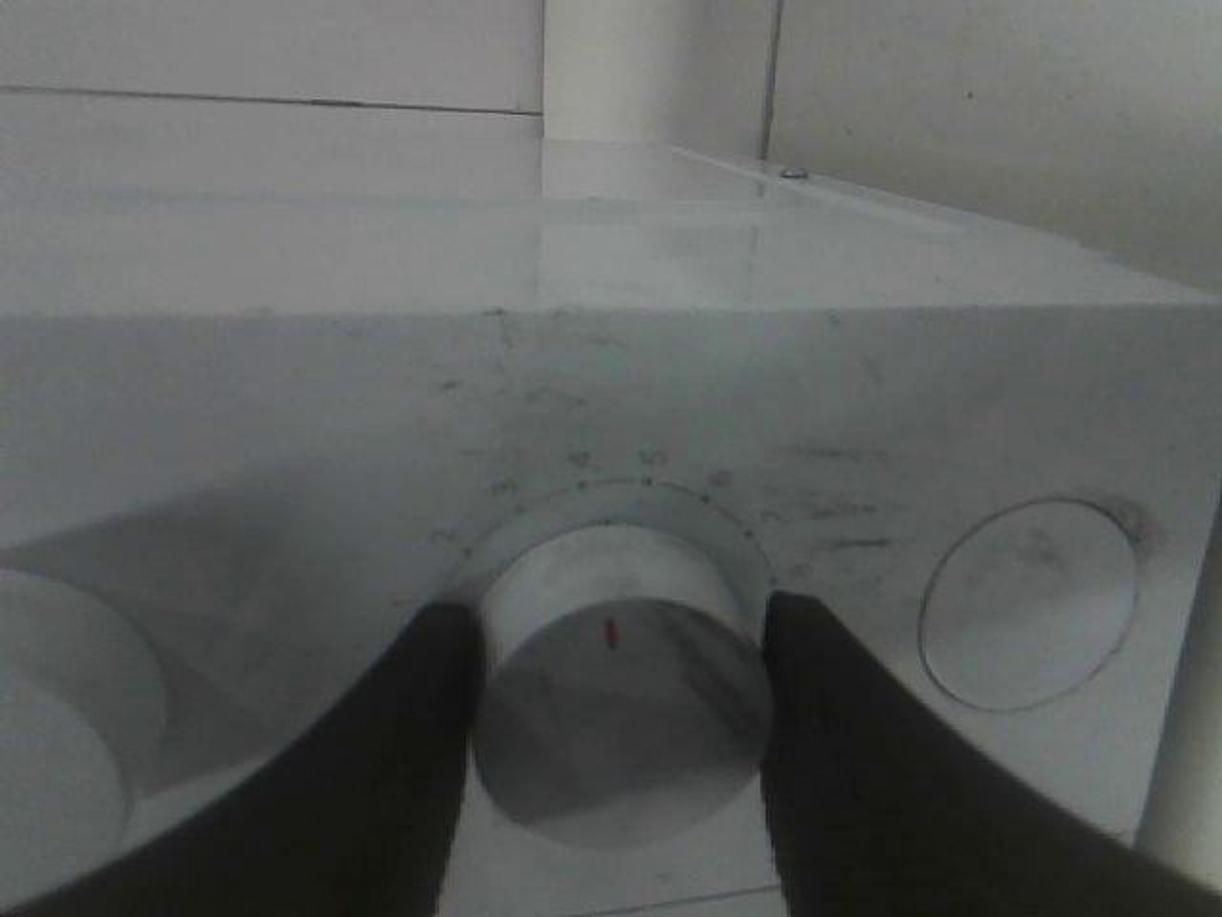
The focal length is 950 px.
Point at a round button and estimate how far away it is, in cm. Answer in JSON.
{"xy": [1032, 600], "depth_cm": 14.1}
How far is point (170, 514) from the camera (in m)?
0.111
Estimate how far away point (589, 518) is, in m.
0.121
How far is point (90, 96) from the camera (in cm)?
74.0
